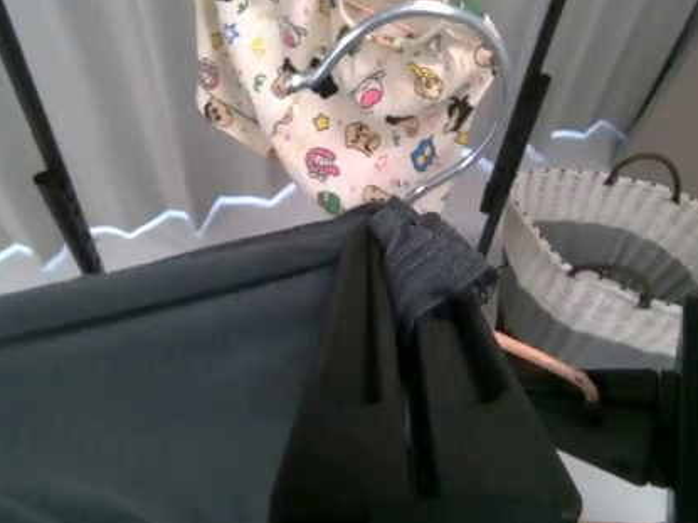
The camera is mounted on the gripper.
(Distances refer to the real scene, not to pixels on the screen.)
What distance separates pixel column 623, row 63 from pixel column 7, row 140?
About 1.97 m.
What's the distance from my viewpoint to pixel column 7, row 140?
About 1.25 m.
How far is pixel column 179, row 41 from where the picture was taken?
About 1.24 m.
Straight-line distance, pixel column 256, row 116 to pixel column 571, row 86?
About 1.54 m.
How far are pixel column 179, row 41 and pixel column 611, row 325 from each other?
About 1.11 m.
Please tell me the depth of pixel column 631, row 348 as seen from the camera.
About 1.06 m.
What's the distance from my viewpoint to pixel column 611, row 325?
About 1.03 m.
